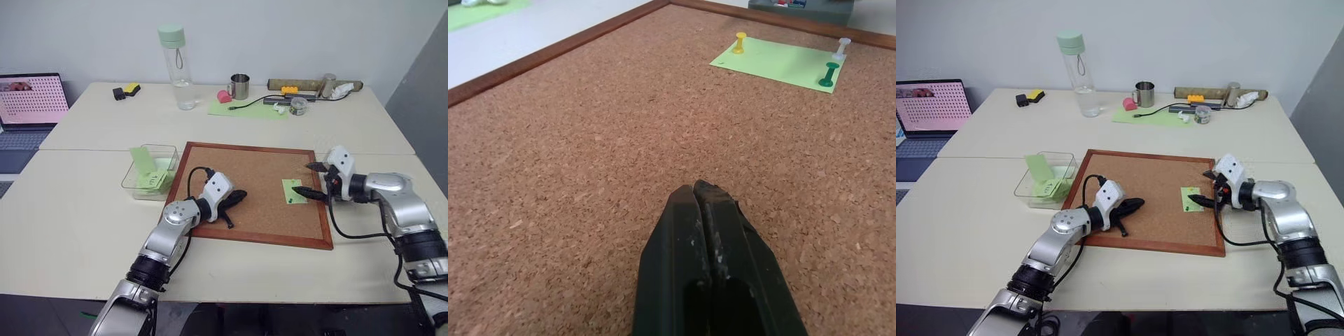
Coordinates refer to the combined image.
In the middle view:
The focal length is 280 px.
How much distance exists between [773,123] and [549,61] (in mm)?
164

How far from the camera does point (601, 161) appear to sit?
0.125 m

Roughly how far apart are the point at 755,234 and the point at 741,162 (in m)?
0.051

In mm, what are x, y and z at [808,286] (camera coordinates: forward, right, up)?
(84, 43, -36)

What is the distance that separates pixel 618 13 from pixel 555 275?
0.941ft

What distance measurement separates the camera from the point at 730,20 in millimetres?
229

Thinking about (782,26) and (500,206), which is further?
(782,26)

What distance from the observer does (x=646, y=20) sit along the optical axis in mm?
241

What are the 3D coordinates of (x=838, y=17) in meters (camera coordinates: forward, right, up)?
(0.240, 0.149, 0.139)

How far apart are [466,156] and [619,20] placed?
6.91 inches

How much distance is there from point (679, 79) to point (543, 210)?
110mm

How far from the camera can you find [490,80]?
0.183 metres

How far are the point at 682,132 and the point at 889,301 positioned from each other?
0.100 m

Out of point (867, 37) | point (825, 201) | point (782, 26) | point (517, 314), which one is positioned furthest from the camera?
point (782, 26)

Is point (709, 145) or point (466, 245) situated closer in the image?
point (466, 245)

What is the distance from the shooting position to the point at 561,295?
8.6cm

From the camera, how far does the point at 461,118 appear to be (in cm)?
15.5

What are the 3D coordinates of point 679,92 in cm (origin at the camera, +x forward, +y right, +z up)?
(16.0, 0.4, 4.6)

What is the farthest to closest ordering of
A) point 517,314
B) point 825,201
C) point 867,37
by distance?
point 867,37 > point 825,201 > point 517,314

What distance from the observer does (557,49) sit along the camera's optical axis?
0.680ft

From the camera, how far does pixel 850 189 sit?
108 millimetres

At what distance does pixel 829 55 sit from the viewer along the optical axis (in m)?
0.180

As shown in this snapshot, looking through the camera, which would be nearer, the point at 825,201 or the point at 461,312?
the point at 461,312
